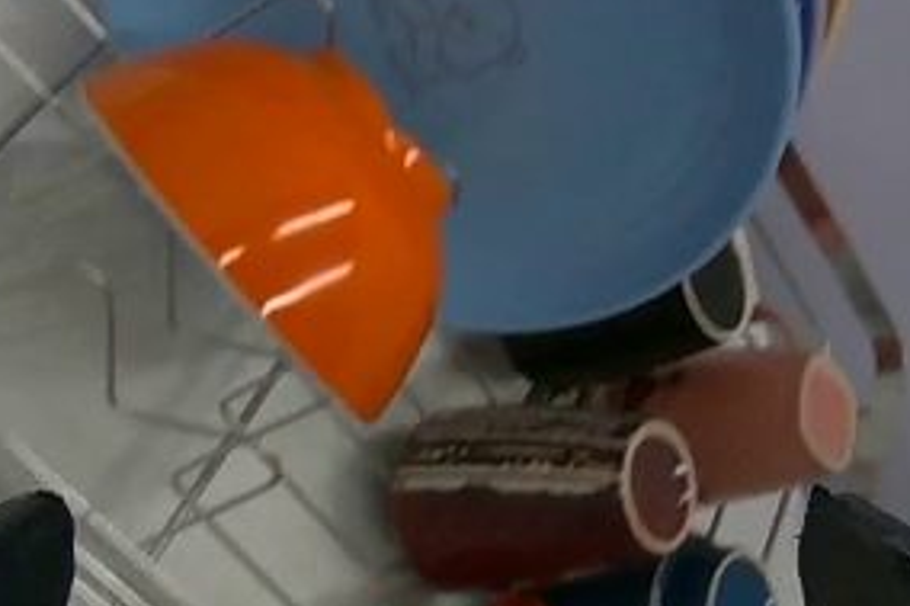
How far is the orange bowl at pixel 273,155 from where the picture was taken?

Somewhere near 28.6 cm.

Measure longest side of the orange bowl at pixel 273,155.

Around 9.2 cm long.

